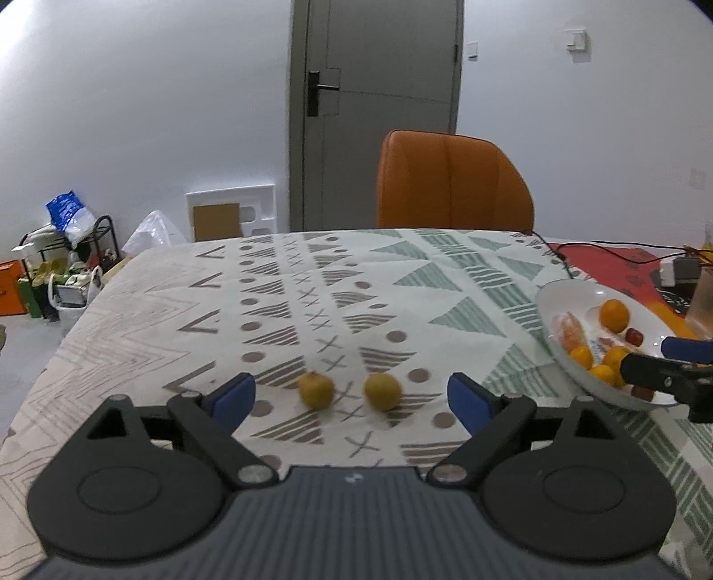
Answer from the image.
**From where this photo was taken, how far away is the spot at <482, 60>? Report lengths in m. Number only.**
1.232

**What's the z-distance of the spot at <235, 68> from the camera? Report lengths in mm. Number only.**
1218

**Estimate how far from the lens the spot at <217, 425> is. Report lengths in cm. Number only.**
7.6

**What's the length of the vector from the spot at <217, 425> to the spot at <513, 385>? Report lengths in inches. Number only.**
9.5

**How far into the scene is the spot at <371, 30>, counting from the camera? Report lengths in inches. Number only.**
48.9

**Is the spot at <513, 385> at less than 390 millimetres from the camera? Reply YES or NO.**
YES.

